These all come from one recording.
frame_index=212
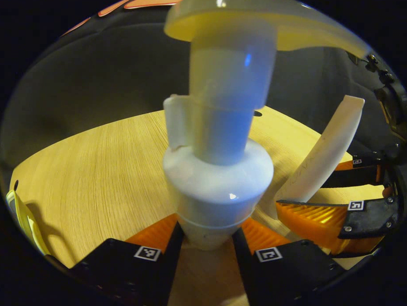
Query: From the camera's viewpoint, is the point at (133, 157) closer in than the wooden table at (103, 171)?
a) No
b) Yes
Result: a
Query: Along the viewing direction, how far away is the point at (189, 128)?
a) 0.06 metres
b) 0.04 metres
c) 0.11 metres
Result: a
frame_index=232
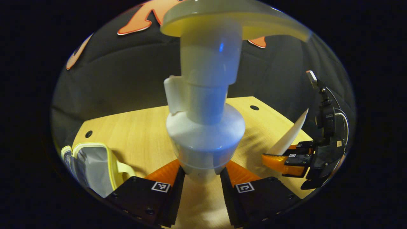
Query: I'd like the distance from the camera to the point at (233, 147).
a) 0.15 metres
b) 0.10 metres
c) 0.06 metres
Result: c
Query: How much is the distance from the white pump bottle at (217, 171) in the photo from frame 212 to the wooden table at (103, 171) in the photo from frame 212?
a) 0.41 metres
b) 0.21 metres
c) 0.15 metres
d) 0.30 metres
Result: b
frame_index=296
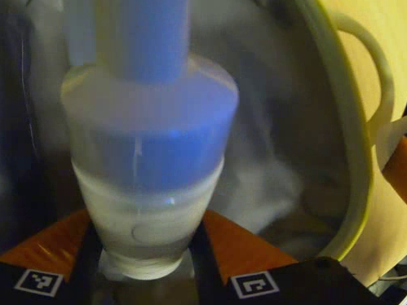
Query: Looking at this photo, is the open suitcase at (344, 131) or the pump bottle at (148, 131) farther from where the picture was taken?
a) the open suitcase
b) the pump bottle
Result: a
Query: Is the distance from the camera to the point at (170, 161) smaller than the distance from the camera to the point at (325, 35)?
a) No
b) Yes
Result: b
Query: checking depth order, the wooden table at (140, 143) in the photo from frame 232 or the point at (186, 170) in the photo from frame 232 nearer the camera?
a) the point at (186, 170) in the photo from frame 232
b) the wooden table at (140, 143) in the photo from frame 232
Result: a
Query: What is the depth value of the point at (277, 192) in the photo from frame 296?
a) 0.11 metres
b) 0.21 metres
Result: b
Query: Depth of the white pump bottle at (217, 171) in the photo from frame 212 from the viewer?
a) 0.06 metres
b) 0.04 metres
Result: a
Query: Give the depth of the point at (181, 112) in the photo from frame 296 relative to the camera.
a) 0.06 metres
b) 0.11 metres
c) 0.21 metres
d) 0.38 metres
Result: a
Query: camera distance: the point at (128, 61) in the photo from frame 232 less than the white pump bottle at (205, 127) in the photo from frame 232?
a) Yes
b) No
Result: b
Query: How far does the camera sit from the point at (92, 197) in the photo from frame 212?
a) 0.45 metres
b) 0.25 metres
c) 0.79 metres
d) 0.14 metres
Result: d
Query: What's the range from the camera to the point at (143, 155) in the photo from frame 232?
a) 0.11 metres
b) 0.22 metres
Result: b
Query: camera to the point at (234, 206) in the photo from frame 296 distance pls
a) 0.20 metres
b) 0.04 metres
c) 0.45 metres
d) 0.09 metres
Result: a
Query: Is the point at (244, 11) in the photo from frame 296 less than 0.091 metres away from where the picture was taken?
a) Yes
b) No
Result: b
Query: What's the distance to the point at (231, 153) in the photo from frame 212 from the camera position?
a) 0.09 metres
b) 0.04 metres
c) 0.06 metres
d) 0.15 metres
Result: c
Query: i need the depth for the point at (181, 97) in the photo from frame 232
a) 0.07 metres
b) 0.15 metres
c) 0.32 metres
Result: a
